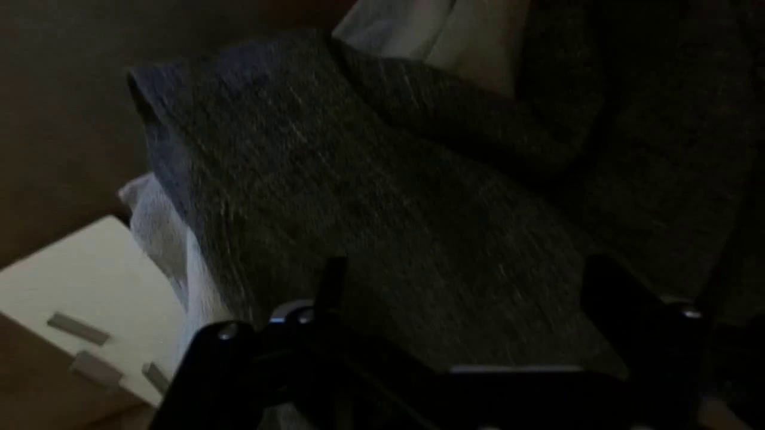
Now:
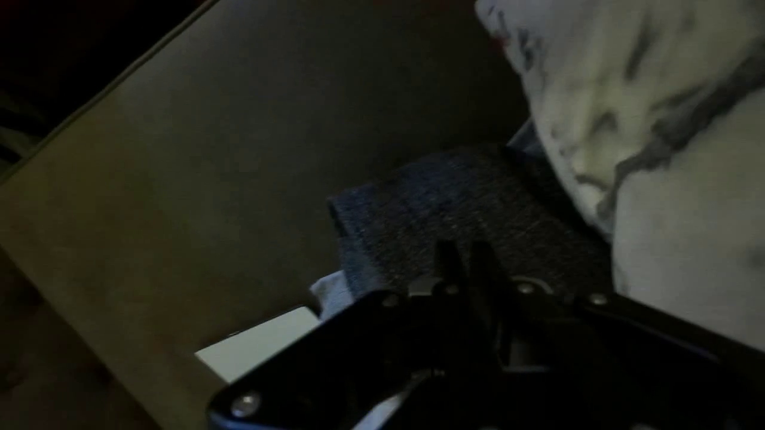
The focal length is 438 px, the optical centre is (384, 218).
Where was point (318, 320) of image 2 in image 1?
[130, 230]
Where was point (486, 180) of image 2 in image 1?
[301, 54]
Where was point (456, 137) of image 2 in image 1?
[275, 21]
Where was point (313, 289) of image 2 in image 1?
[121, 194]
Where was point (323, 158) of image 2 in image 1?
[123, 35]
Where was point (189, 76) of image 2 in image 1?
out of view
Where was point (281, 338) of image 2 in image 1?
[86, 257]
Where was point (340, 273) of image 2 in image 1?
[151, 175]
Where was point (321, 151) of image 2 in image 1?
[120, 27]
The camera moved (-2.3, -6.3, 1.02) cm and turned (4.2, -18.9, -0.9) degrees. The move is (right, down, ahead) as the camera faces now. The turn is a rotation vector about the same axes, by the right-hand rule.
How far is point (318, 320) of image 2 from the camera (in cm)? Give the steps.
Match in image 1: (130, 230)
Lens distortion: small
Without the rotation = (130, 230) rotated by (-4.2, 18.9, 0.9) degrees = (296, 257)
Parallax in y = 257 - 320 = -63 px
Pixels from centre = 257 - 218 = 39 px
Depth = (focal length * move down - pixels from centre * move ahead) / parallax = (438 * (-6.3) - 39 * 1.02) / (-63) = (-2759.4 - 39.78) / (-63) = -2799.18 / (-63) = 44.4 cm
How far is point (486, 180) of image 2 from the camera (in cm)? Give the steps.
Match in image 1: (301, 54)
Lens distortion: small
Without the rotation = (301, 54) rotated by (-4.2, 18.9, 0.9) degrees = (449, 91)
Parallax in y = 91 - 180 = -89 px
Pixels from centre = 91 - 218 = -127 px
Depth = (focal length * move down - pixels from centre * move ahead) / parallax = (438 * (-6.3) - (-127) * 1.02) / (-89) = (-2759.4 - (-129.54)) / (-89) = -2629.86 / (-89) = 29.5 cm
